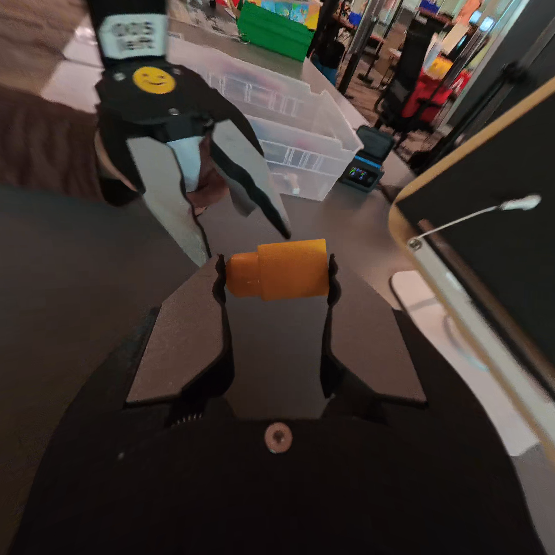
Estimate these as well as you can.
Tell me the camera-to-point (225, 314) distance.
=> approx. 8.9 cm
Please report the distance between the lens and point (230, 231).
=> approx. 30.0 cm
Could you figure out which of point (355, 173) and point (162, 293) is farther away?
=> point (355, 173)
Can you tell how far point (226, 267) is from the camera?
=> approx. 13.2 cm
